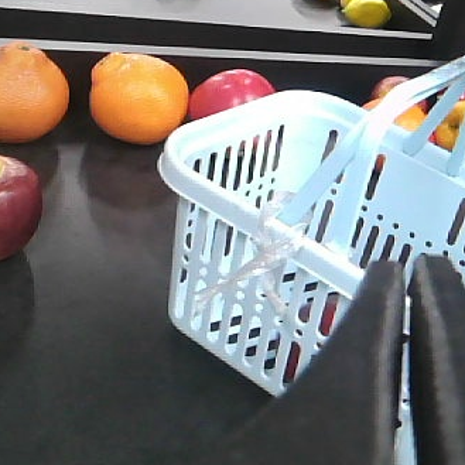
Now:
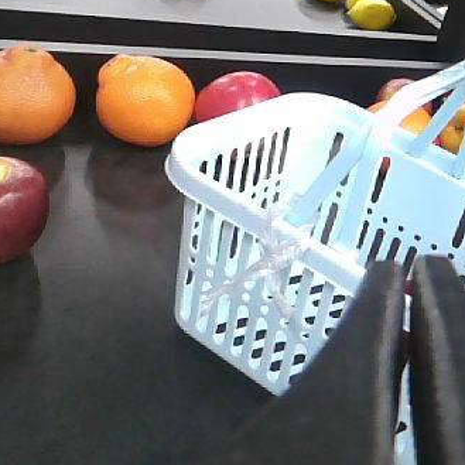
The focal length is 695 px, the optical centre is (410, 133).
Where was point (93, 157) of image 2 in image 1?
[87, 156]
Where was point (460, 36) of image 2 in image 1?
[455, 33]
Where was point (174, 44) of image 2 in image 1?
[168, 42]
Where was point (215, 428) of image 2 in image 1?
[209, 427]
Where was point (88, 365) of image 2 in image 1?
[82, 364]
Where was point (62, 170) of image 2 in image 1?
[56, 169]
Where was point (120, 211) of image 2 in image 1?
[114, 209]
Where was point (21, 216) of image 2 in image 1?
[14, 215]
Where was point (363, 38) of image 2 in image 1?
[358, 36]
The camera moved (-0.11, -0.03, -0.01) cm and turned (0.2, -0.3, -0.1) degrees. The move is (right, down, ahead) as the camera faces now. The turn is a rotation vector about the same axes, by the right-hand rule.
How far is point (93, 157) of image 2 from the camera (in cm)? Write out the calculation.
Same point in image 1: (87, 156)
Lens distortion: small
Without the rotation = (87, 156) rotated by (-0.2, 0.3, 0.1) degrees = (91, 158)
Parallax in x = 91 - 93 = -2 px, too small to triangulate
Depth ~ 68.1 cm
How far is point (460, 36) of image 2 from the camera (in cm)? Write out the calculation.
Same point in image 1: (455, 33)
Lens distortion: small
Without the rotation = (455, 33) rotated by (-0.2, 0.3, 0.1) degrees = (459, 36)
Parallax in x = 459 - 460 = -1 px, too small to triangulate
Depth ~ 105.2 cm
